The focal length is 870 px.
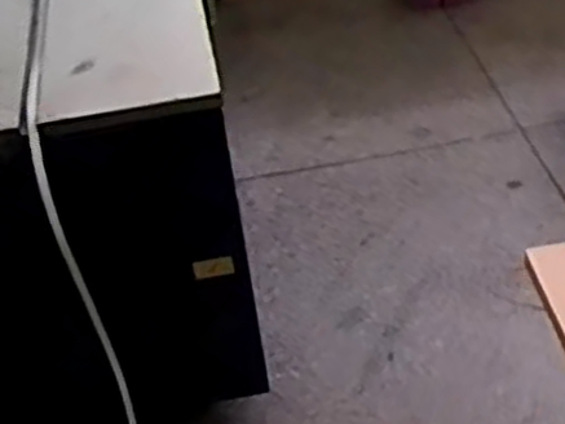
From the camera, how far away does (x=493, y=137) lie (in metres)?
1.998

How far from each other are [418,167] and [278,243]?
378mm

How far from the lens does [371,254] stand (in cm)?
176.7

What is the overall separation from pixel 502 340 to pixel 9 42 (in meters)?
0.991

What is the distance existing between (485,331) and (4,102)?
0.945 m

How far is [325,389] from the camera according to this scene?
156.6cm

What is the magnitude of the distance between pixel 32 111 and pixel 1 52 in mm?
120

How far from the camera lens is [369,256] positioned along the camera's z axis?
176.4 centimetres

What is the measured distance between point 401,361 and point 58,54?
808mm

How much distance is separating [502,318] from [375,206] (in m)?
0.406

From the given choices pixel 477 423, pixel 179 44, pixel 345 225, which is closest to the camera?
pixel 179 44

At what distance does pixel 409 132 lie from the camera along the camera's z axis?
2026 millimetres

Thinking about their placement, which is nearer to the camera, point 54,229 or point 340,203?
point 54,229

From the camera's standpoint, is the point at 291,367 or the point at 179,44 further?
the point at 291,367

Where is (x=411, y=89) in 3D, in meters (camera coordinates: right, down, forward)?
(0.308, -0.291, 2.059)

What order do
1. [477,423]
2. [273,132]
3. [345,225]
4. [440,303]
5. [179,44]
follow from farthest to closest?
[273,132]
[345,225]
[440,303]
[477,423]
[179,44]

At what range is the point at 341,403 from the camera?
154.1cm

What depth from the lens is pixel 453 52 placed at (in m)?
2.156

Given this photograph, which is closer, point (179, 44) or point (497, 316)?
point (179, 44)

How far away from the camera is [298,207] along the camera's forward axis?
1922mm

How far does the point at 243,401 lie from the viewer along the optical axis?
1542 millimetres

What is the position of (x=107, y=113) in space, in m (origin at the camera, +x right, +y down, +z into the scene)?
(-0.219, -0.125, 1.103)

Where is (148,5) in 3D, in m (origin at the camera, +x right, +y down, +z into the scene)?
(-0.196, -0.302, 1.277)
